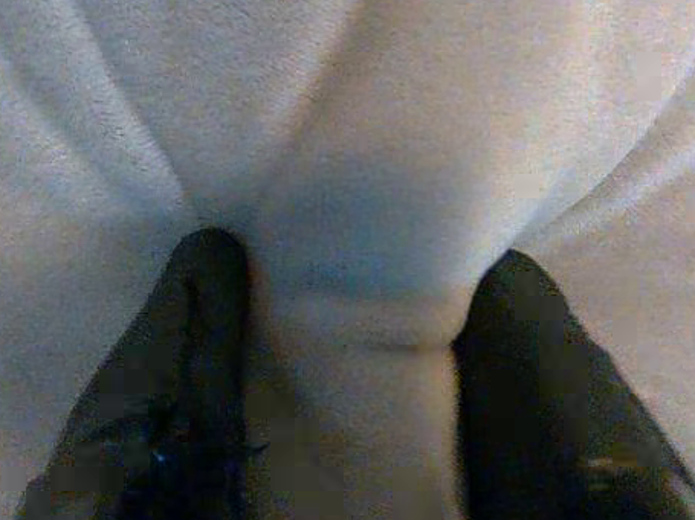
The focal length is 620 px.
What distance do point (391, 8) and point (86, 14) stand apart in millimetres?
37

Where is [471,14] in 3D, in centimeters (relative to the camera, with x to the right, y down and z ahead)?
(1.3, -2.7, 6.7)

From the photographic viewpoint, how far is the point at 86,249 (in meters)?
0.095

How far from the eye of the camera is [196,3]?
0.069 metres

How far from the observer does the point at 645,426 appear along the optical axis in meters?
0.066

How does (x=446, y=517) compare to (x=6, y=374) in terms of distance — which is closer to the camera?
(x=446, y=517)

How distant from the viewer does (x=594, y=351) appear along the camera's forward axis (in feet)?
0.234

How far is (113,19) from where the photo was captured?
71mm

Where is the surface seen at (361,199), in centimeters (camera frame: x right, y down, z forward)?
(0.1, -0.7, 7.6)

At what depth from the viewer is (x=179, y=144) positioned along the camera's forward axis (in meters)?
0.083

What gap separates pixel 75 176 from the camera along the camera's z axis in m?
0.087

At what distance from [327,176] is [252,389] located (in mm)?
31

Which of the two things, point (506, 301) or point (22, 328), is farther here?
point (22, 328)

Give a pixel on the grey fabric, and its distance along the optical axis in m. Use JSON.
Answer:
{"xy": [356, 316], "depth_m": 0.080}

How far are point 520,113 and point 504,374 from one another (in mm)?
30

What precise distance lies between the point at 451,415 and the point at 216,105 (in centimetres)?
4.8

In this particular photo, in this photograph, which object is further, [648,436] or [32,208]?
[32,208]

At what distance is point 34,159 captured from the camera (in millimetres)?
84
